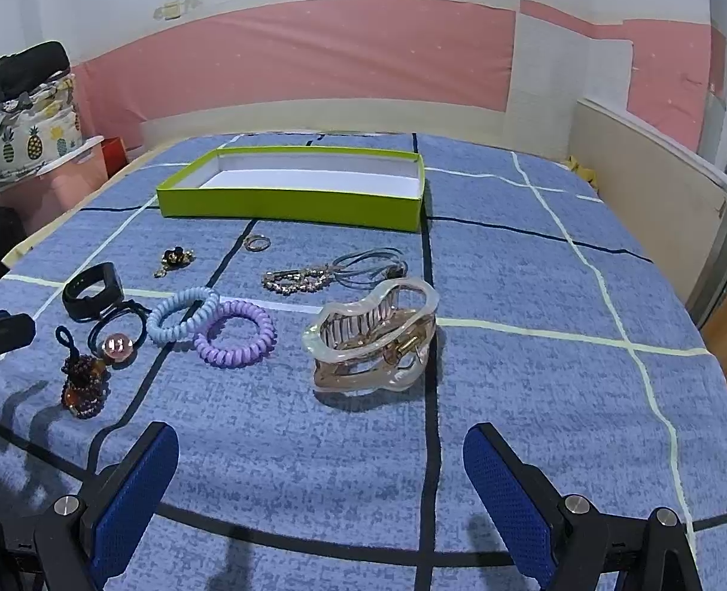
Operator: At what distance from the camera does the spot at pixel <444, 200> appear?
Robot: About 40.3 centimeters.
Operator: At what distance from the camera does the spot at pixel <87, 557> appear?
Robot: About 4.3 centimeters.
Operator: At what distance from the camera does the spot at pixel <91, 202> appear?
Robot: About 41.1 centimeters.
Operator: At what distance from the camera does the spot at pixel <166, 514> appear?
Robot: About 12.4 centimeters.
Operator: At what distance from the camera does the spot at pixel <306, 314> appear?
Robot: About 24.2 centimeters.
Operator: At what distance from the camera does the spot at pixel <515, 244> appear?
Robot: About 33.5 centimeters.
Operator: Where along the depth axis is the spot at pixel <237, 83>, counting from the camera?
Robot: 139.1 centimeters from the camera.
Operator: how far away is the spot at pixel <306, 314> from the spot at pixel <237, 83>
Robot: I'd say 158.8 centimeters.
